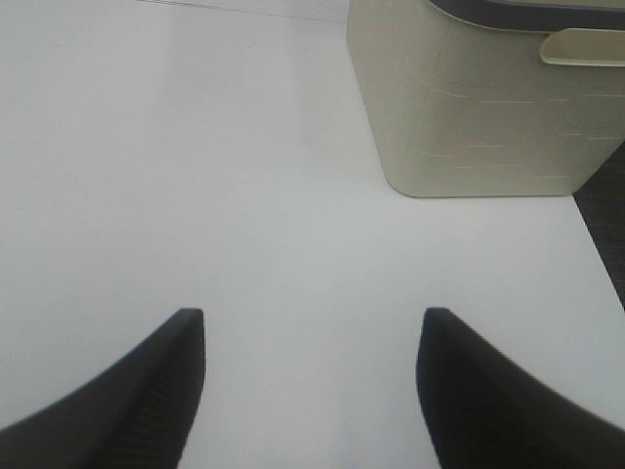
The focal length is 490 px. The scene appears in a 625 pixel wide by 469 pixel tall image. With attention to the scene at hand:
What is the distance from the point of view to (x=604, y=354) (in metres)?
0.390

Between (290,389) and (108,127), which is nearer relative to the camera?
(290,389)

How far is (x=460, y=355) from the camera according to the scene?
3.65 inches

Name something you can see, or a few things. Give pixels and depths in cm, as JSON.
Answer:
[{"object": "beige bin", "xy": [479, 107], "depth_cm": 38.8}]

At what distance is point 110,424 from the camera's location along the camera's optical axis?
0.223ft

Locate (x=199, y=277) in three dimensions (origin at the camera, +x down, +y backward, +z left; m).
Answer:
(0.048, -0.400, 0.092)

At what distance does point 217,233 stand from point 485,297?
0.236 m

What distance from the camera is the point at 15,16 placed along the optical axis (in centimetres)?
61.1

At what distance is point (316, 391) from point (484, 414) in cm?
28.3

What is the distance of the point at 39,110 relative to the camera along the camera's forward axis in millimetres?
506

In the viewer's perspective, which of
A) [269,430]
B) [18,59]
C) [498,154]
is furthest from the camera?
[18,59]

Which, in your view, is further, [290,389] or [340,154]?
[340,154]

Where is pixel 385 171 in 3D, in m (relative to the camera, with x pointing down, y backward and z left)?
(-0.046, -0.489, -0.073)

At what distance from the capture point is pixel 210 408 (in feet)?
1.101

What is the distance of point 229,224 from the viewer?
43.7 centimetres

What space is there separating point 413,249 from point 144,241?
23.5 cm

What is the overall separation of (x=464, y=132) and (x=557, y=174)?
0.398ft

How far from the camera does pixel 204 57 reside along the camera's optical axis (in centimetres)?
59.2
